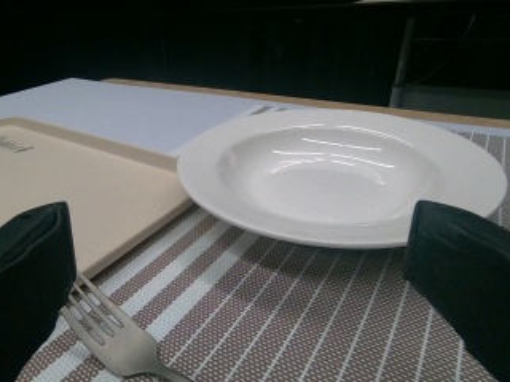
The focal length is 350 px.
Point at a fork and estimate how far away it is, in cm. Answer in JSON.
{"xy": [109, 330], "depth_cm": 16.8}
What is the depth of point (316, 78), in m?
1.68
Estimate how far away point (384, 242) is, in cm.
15.9
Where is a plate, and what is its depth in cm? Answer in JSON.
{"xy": [341, 171], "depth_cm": 28.4}
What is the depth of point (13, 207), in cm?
28.3
